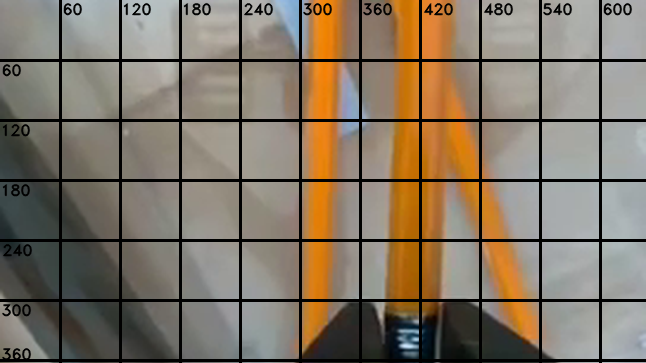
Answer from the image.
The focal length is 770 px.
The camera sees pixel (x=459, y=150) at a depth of 20cm.
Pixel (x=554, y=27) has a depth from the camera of 19cm.
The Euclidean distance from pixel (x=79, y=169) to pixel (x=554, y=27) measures 13cm.
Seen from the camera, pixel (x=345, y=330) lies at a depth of 9cm.
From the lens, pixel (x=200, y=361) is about 22cm away.
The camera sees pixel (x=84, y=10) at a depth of 19cm.
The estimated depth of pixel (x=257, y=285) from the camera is 21cm.
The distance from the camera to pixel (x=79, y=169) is 20cm.
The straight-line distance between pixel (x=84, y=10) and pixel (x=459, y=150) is 10cm.
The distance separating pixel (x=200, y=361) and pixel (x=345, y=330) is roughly 14cm.
